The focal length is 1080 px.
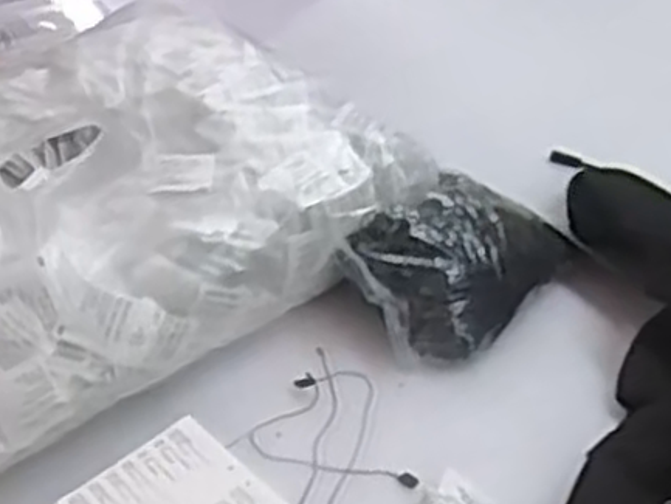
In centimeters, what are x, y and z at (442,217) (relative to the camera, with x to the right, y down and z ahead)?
(6.7, -2.2, 71.1)

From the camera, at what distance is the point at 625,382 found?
679 mm

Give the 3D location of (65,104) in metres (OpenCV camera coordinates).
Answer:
(-0.193, -0.106, 0.761)

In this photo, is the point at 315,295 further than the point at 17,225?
Yes

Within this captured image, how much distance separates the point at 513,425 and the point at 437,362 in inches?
2.64

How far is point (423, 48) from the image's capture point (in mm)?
1039

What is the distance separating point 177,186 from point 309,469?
0.201m

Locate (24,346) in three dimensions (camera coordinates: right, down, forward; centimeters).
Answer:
(-17.7, 5.4, 59.8)

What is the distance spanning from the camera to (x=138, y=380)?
627mm

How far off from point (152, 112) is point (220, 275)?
180mm

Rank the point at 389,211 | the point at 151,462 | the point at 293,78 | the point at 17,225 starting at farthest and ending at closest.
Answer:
the point at 293,78 > the point at 389,211 > the point at 17,225 > the point at 151,462

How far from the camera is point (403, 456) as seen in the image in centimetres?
64.1

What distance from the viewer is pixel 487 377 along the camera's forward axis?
27.11 inches

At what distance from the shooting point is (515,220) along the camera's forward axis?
0.747 m

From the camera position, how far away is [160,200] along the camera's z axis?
2.240ft

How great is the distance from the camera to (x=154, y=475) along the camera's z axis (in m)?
0.562

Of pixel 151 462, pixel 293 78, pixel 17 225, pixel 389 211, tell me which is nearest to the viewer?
pixel 151 462

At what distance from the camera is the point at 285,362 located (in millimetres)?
687

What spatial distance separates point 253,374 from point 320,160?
148mm

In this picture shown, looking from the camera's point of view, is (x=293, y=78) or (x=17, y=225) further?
(x=293, y=78)

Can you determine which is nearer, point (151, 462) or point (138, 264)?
point (151, 462)

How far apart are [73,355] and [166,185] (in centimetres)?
14.4

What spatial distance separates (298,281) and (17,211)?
0.598 ft
